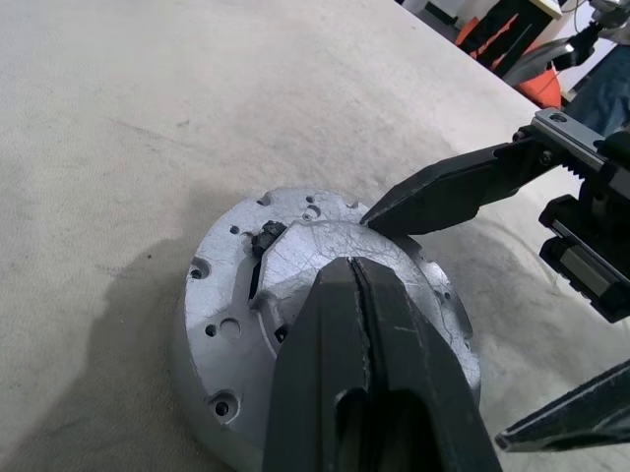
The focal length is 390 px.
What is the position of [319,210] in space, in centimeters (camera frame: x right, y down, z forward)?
(0.1, -1.0, 13.3)

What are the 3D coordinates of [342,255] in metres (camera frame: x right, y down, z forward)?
(0.008, 0.005, 0.117)

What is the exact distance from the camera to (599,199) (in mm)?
135

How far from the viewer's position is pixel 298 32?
0.275 metres

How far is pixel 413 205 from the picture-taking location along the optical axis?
134 mm

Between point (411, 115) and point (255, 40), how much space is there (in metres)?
0.120

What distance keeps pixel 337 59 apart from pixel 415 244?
190 millimetres

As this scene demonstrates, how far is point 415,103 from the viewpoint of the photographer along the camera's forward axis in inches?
11.56

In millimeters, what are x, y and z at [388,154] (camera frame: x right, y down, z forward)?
(44, -51, 231)

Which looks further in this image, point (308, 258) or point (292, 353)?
point (308, 258)

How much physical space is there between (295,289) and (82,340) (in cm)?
6.0

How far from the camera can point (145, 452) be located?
9.5 cm

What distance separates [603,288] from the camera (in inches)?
5.08

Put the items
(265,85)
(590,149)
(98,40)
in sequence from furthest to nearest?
(265,85) > (98,40) > (590,149)

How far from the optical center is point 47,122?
0.453ft

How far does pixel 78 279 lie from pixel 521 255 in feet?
0.740

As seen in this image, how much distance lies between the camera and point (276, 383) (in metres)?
0.065

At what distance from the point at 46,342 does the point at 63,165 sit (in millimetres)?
64

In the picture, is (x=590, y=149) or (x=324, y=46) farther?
(x=324, y=46)

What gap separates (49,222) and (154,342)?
0.050 m

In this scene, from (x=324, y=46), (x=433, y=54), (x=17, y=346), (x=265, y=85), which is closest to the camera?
(x=17, y=346)

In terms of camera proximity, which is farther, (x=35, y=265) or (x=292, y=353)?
(x=35, y=265)

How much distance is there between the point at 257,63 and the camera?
0.225 m
